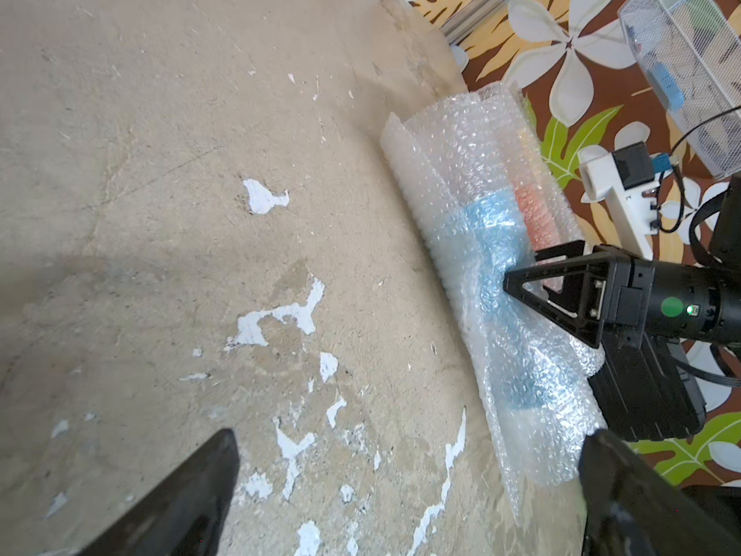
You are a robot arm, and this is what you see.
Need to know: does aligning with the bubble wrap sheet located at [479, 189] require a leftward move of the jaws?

no

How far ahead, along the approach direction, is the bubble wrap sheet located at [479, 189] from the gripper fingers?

Around 23.4 cm to go.

